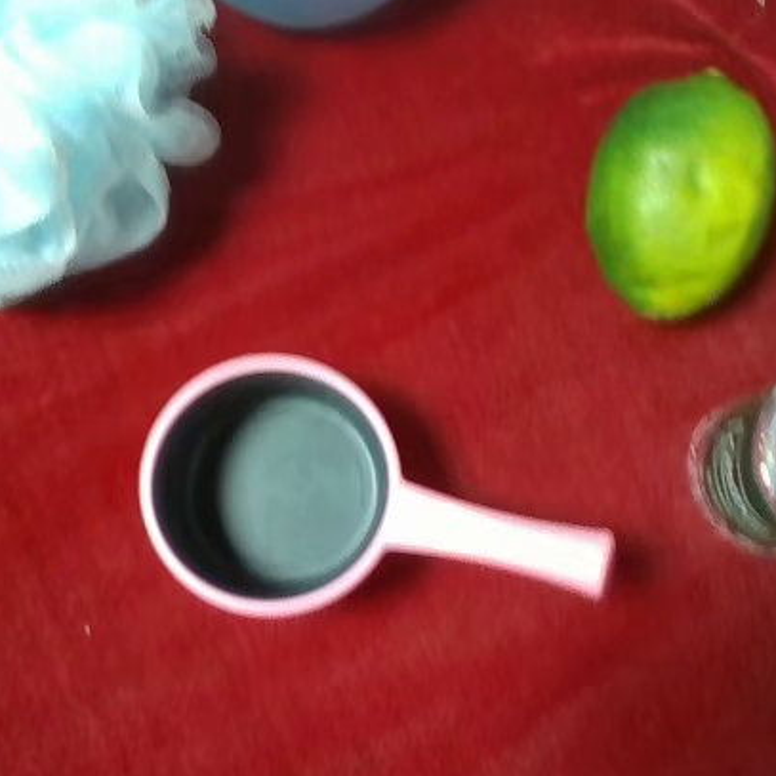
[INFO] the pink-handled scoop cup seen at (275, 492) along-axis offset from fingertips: 11.4 inches.
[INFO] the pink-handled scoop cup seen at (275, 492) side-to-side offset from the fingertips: Left 1.0 inches.
